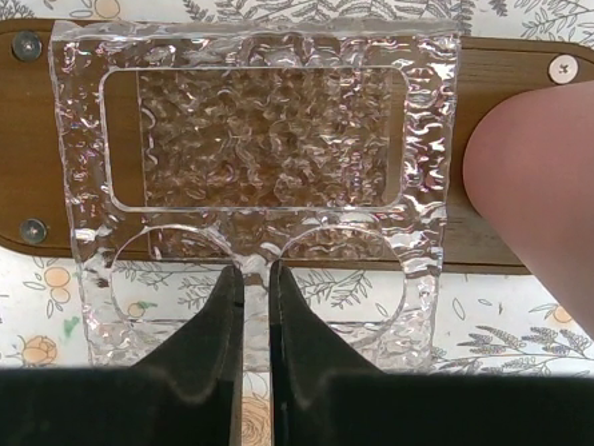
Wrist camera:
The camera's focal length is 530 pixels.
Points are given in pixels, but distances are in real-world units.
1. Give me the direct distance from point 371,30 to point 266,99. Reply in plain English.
They're about 3.1 cm apart.
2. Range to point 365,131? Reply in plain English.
The depth is 13.5 cm.
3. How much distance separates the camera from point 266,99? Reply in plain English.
13.3 cm, roughly.
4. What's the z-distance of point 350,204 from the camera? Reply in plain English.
Roughly 14.2 cm from the viewpoint.
